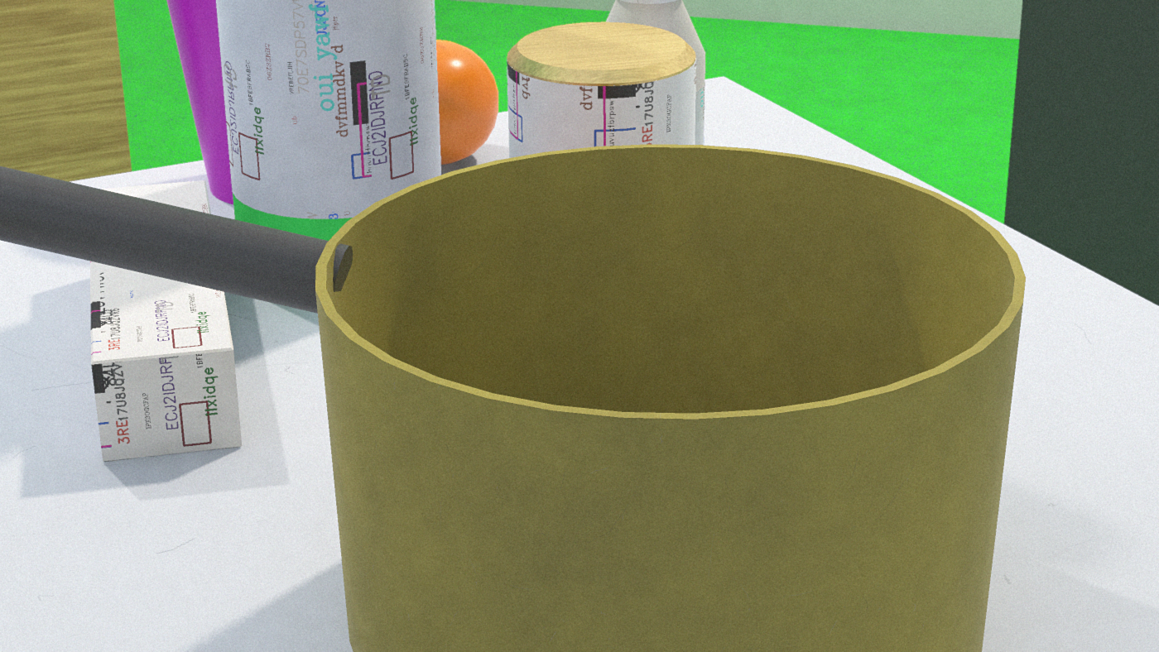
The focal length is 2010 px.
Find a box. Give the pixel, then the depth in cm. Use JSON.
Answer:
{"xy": [161, 354], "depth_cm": 69.8}

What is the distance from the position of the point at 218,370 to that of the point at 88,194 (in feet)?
0.418

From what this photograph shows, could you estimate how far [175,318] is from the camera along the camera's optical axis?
28.55 inches

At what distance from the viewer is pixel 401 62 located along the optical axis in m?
0.800

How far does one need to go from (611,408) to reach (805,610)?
19.5 cm

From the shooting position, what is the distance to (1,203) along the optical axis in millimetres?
587

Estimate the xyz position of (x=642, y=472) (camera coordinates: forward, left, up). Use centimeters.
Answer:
(49.0, -1.5, -3.6)

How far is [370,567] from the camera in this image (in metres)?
0.556

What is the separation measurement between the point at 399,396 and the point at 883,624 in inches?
5.51

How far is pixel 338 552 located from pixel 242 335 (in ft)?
0.587

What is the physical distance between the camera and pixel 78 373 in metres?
0.775

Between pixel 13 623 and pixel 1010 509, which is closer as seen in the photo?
pixel 13 623

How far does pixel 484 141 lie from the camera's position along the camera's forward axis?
0.981 m

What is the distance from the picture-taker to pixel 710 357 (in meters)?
0.689

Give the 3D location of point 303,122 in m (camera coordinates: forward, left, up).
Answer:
(0.796, 0.109, 0.081)

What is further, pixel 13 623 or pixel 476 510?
pixel 13 623

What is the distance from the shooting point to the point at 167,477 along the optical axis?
0.699 m
